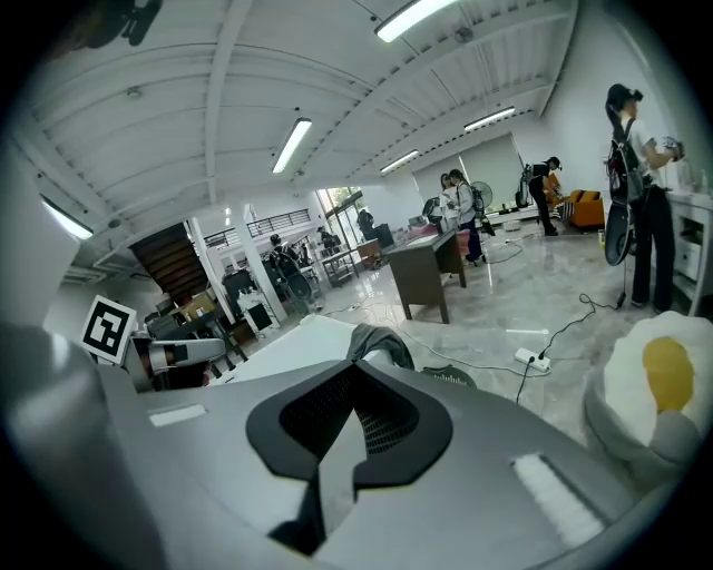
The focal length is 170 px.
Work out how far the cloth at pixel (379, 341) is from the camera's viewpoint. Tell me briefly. Its depth is about 2.1 feet.
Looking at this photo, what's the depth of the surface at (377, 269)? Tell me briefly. Looks like 14.1 feet.
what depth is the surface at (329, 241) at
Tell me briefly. Maybe 18.7 feet.
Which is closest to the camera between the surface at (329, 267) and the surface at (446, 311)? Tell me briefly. The closer one is the surface at (446, 311).
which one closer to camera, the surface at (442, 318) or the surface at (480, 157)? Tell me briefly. I'd say the surface at (442, 318).
